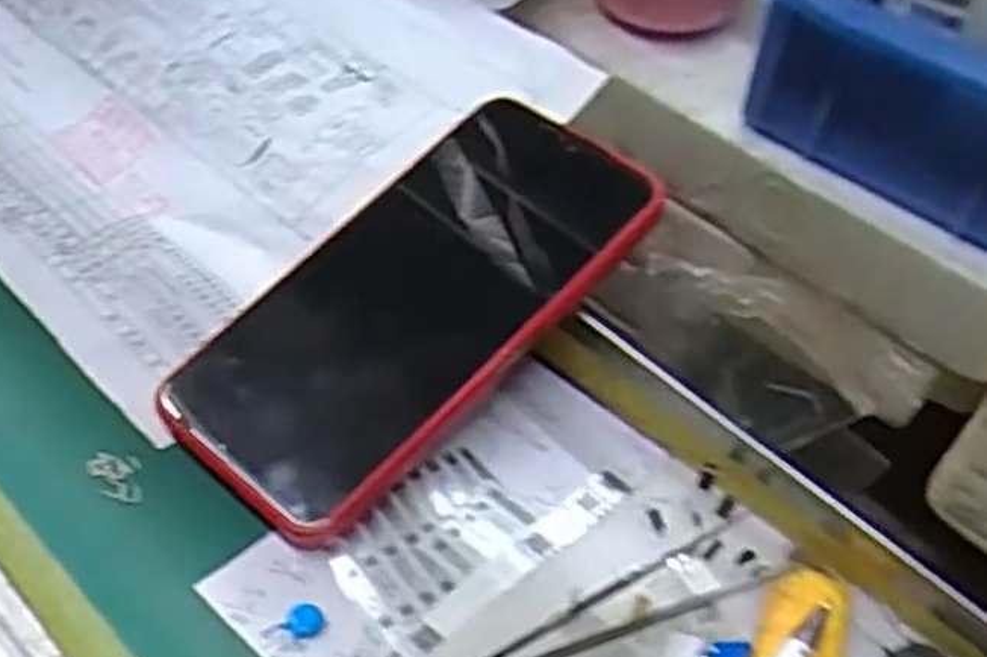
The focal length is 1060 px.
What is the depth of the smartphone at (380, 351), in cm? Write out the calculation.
Edges: (227, 489), (587, 138)
Physical size across the view ≈ 15.7 cm
Size in the image = √((587 - 227)² + (489 - 138)²) = 503 px
Depth = focal length · physical size / size in the image = 1060 · 15.7 / 503 = 33.1 cm
